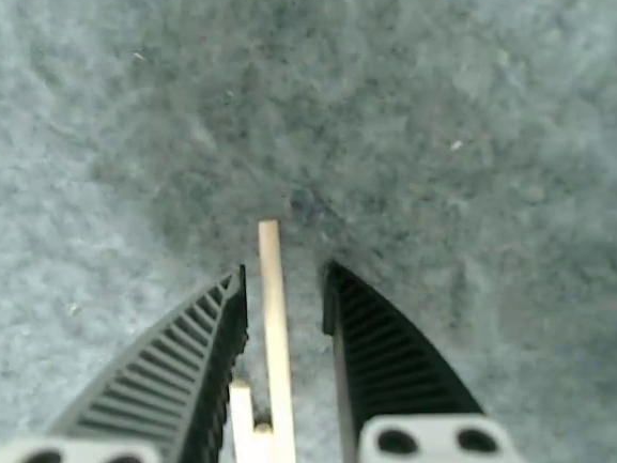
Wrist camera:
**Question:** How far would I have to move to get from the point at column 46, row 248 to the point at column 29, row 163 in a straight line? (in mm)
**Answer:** 23 mm.

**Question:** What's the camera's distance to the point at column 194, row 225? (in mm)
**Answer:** 123 mm.

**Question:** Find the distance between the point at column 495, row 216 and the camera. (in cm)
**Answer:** 11.5 cm.

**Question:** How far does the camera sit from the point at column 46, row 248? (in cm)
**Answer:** 13.0 cm.

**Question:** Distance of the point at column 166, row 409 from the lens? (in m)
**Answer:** 0.083 m.

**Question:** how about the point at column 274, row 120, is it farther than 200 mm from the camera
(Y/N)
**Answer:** N.

